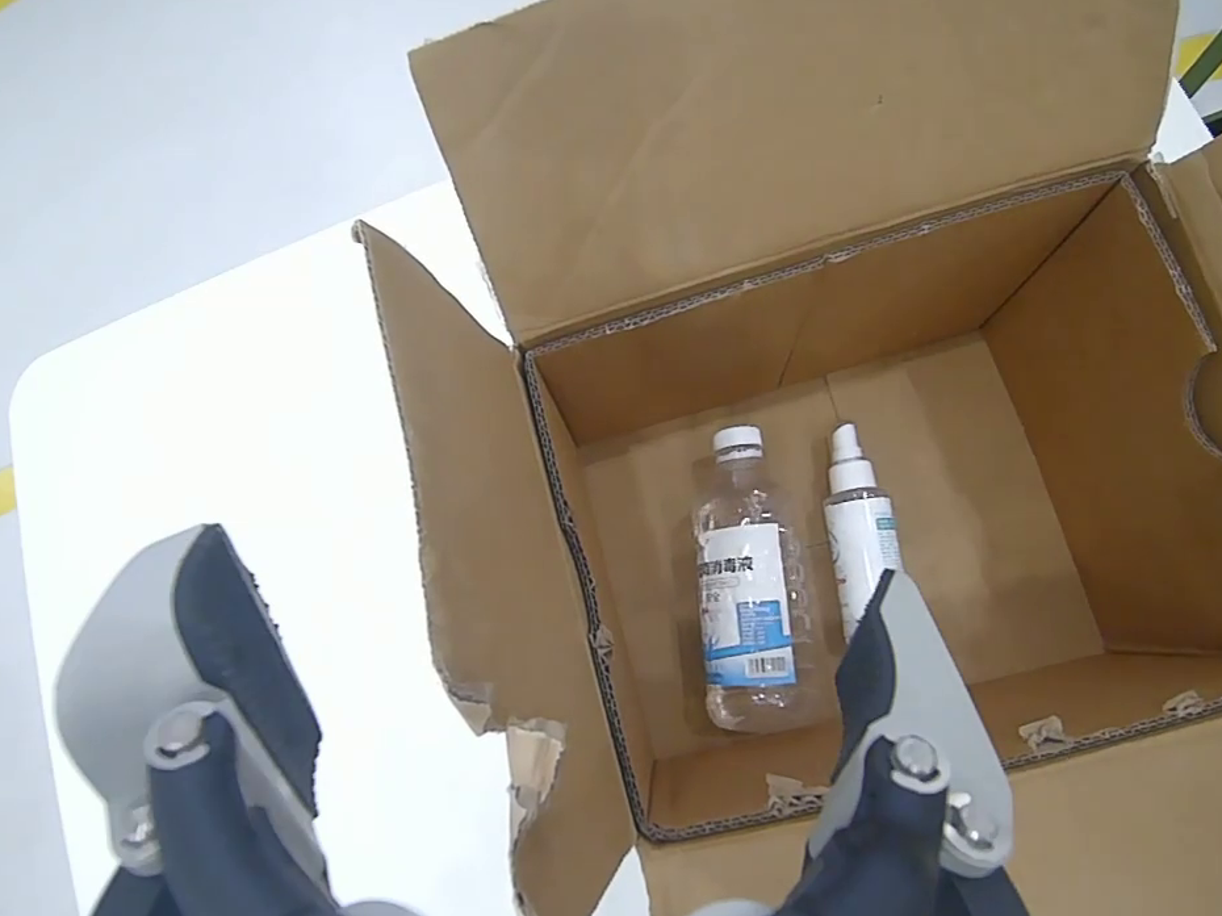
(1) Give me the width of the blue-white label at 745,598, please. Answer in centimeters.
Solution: Roughly 4.7 centimeters.
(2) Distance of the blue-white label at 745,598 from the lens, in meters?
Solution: Roughly 0.358 meters.
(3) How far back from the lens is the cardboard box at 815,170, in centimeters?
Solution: Roughly 26.2 centimeters.
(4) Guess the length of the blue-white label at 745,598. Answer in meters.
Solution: Roughly 0.092 meters.
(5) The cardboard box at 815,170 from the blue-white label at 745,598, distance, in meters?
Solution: Roughly 0.214 meters.
